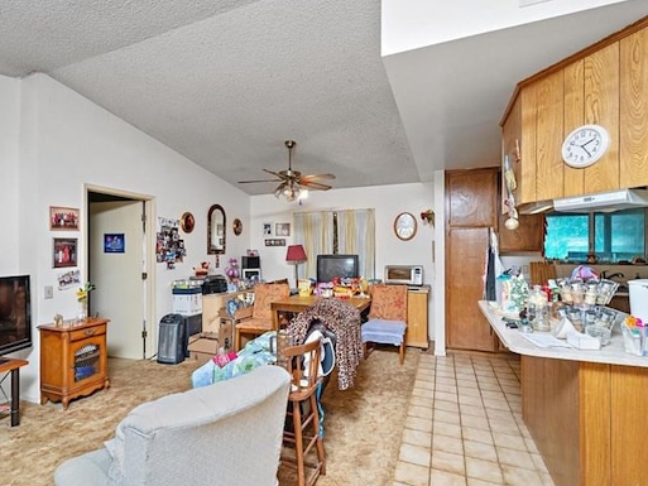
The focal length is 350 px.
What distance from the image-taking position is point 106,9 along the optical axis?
2253 mm

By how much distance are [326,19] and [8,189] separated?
122 inches

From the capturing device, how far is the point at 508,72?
1.93 m

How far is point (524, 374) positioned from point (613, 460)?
4.00 ft

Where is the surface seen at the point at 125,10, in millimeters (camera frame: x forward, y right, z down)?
(2286, -1350, -1575)

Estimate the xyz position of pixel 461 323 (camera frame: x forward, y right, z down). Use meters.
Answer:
(4.48, 1.71, 1.02)

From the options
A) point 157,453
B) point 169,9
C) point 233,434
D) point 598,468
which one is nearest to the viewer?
point 157,453

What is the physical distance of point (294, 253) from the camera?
5728mm

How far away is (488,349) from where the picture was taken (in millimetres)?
4404

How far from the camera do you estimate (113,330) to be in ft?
14.4

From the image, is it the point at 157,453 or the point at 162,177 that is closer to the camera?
the point at 157,453

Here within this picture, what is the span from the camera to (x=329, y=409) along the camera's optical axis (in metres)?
2.94

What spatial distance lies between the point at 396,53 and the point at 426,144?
1.69 meters

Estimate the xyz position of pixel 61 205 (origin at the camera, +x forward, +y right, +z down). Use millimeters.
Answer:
(3173, -2501, -359)

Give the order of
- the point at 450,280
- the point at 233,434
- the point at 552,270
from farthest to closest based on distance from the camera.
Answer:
the point at 450,280 > the point at 552,270 > the point at 233,434

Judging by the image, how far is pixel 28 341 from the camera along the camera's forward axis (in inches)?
112

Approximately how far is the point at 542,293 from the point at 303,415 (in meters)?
1.57

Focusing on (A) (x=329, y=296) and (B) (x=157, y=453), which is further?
(A) (x=329, y=296)

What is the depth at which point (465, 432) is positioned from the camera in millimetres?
2625

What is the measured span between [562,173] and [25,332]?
403cm

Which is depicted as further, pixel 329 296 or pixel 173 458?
pixel 329 296

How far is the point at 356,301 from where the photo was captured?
3972 millimetres

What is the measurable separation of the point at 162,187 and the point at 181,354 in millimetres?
2093
